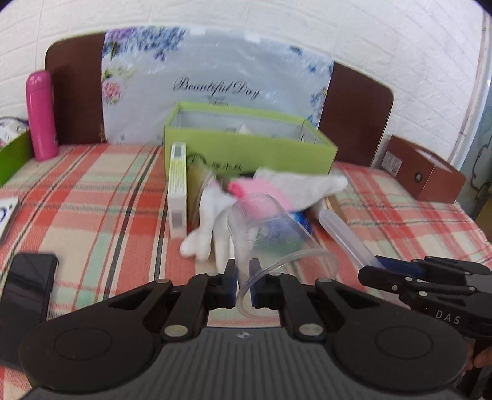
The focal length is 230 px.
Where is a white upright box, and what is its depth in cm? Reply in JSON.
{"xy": [177, 191], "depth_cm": 23.2}
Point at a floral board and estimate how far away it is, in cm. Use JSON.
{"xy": [215, 77], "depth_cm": 39.9}
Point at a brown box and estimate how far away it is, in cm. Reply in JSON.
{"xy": [426, 174], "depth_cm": 43.5}
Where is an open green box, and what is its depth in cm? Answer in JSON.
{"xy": [249, 145], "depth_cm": 33.2}
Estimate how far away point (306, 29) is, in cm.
36.8
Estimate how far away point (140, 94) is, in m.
0.389
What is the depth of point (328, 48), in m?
0.397
